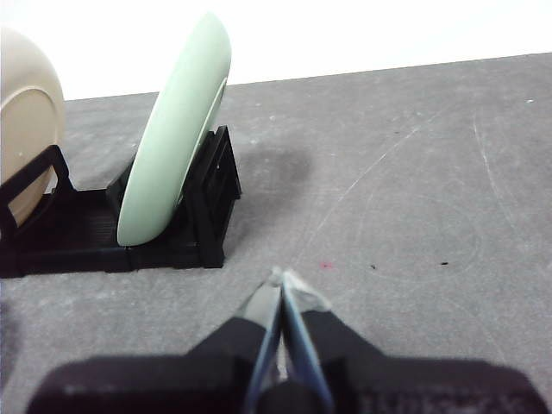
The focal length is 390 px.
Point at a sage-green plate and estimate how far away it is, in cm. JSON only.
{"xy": [186, 105], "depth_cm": 23.4}
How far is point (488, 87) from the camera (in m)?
0.574
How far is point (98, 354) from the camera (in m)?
0.263
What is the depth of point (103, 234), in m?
0.374
